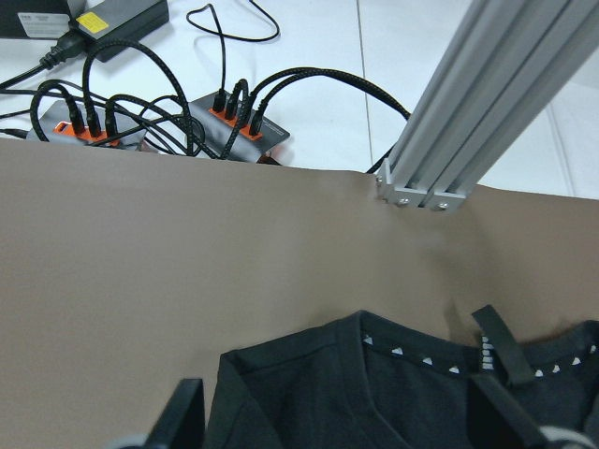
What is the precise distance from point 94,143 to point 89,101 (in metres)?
0.04

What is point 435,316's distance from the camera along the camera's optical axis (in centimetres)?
30.2

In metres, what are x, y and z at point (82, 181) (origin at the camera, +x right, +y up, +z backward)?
(-0.158, 0.033, -0.316)

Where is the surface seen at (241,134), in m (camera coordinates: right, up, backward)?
(-0.058, 0.091, -0.428)

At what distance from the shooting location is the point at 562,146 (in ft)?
1.70

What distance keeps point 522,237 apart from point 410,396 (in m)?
0.16

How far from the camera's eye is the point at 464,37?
0.23 metres

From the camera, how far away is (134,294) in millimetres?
286

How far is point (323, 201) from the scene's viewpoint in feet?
1.12

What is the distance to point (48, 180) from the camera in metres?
0.31

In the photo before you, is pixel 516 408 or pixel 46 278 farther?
pixel 46 278

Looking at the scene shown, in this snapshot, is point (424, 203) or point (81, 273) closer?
point (81, 273)

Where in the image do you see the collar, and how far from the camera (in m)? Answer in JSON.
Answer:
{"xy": [421, 352], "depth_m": 0.290}

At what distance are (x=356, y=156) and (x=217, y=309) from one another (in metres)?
0.25

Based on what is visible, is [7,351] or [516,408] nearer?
[516,408]

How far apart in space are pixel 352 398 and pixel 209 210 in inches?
6.41

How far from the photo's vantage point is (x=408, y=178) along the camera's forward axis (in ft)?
1.06

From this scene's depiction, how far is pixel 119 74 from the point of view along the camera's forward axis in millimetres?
486
